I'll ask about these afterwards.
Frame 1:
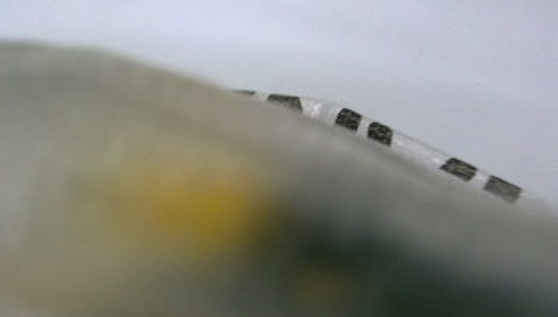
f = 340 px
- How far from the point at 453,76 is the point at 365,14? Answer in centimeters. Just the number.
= 4.4
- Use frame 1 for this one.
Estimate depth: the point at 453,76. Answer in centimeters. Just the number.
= 11.8
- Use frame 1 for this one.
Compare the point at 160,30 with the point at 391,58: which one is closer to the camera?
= point at 391,58
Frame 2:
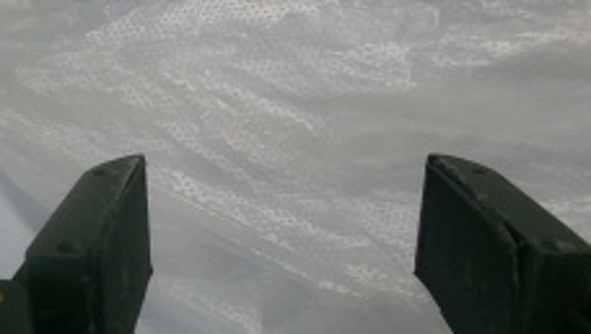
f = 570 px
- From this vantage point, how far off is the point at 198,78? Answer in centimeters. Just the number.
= 12.6
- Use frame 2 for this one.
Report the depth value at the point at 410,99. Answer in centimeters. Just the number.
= 11.8
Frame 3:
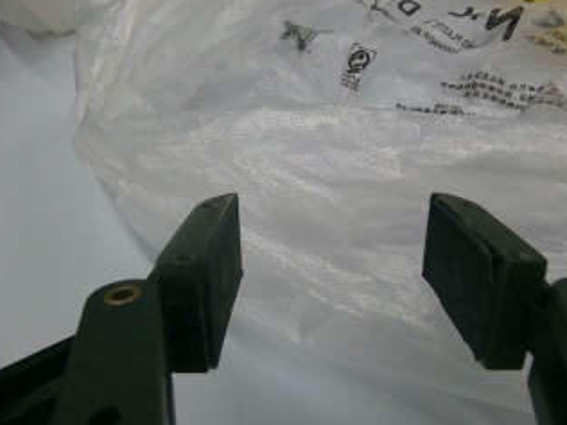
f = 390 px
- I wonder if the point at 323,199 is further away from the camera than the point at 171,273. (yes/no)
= yes
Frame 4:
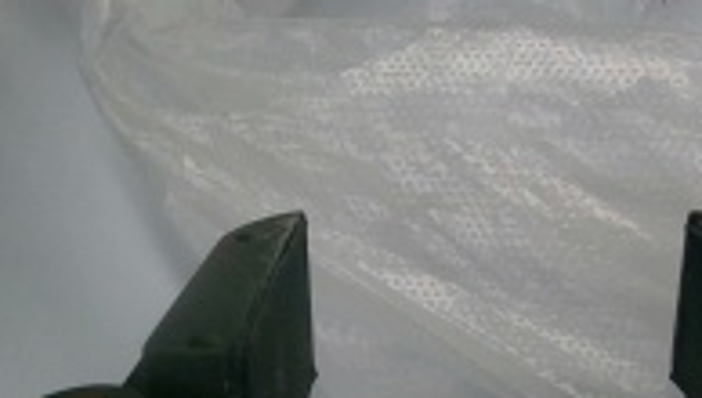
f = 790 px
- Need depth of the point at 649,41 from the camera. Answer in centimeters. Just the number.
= 11.5
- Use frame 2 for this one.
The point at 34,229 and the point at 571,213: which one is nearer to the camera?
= point at 571,213
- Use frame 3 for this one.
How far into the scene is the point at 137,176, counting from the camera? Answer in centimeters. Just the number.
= 14.5
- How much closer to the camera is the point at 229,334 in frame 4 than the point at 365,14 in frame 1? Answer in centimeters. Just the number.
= 6.4
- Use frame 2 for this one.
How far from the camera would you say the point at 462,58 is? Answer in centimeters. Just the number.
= 11.4
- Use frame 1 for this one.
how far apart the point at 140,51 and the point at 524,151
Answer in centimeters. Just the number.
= 15.7
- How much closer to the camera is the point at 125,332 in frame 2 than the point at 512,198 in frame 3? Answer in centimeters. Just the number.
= 3.1
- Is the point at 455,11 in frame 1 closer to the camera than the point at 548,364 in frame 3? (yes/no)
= no
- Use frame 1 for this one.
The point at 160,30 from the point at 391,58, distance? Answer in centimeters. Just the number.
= 10.4
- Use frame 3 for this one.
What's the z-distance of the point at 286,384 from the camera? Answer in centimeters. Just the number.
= 13.7
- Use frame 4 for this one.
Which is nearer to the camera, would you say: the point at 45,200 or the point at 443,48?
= point at 443,48
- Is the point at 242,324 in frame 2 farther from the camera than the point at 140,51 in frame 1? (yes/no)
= no
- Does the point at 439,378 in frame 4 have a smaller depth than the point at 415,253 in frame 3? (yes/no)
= no
